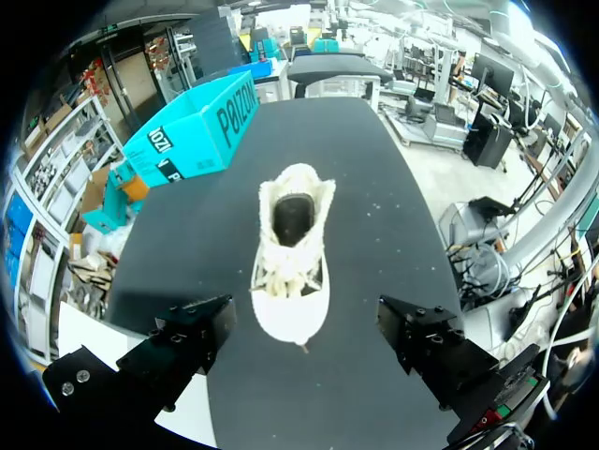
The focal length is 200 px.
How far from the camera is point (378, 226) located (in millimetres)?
301

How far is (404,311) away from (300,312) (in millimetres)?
140

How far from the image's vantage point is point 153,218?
368mm

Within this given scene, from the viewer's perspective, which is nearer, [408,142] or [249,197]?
[249,197]

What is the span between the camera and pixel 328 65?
3.556 feet

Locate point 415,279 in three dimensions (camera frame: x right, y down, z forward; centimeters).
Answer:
(15.8, 7.1, 24.8)

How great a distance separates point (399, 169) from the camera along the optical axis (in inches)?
14.64

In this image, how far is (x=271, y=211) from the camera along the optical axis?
0.225 metres

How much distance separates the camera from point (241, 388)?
187 millimetres

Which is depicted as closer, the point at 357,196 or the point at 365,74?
the point at 357,196

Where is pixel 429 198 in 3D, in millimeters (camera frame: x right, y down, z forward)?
(894, -232, 1219)

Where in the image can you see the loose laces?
[285, 271]

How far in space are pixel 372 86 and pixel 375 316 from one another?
1411 mm

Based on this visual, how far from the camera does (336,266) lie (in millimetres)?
273

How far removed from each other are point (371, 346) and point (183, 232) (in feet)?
1.212

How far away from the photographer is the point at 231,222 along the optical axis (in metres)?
0.333

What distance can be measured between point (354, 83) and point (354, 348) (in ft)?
10.127

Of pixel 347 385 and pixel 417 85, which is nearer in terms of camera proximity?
pixel 347 385
